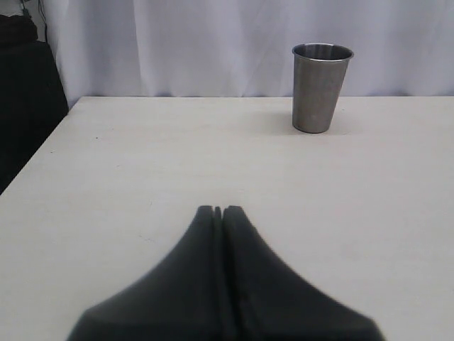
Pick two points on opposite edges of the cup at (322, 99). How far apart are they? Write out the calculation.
Physical size ≈ 13.9 cm
Edge pixels: (322, 43), (322, 131)
Size in pixels = 131 - 43 = 88 px
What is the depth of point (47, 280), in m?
0.324
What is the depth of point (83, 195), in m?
0.429
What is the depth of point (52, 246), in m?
0.359
